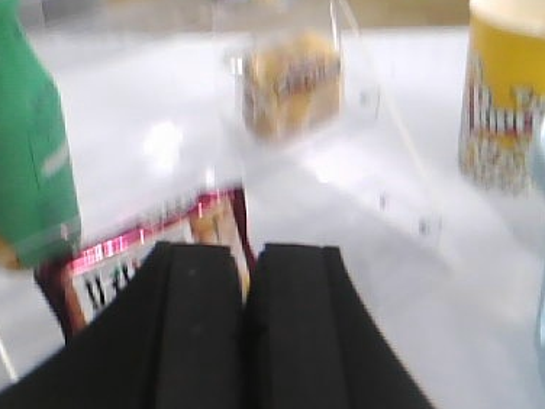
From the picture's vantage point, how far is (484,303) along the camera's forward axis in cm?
57.0

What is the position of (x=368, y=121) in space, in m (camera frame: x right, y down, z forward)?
(0.080, -0.070, 0.592)

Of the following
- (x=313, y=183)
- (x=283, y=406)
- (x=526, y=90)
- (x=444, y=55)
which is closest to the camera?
(x=283, y=406)

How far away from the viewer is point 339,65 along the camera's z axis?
0.531 m

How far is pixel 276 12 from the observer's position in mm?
562

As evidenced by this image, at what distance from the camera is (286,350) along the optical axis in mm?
88

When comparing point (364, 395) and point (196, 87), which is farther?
point (196, 87)

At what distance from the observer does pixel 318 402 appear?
8.0 centimetres

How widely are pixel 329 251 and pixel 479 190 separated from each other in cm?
59.8

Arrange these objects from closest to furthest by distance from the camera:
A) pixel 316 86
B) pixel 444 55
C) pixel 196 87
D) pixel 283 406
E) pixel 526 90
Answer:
pixel 283 406 < pixel 316 86 < pixel 526 90 < pixel 196 87 < pixel 444 55

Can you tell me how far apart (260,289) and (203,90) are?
743 millimetres

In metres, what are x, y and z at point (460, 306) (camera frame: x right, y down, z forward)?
(0.145, 0.078, 0.569)

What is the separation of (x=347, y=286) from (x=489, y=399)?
17.22 inches

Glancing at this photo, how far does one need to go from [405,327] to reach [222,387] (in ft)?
1.596

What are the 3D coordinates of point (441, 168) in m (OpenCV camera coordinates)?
(0.166, -0.036, 0.709)

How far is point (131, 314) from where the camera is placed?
0.303 feet

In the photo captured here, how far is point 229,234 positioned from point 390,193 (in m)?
0.250

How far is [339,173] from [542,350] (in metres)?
0.262

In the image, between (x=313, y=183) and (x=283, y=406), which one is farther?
(x=313, y=183)

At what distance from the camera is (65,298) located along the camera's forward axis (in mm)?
413

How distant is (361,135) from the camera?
0.755 meters

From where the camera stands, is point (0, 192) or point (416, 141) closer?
point (0, 192)

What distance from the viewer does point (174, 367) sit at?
0.084m
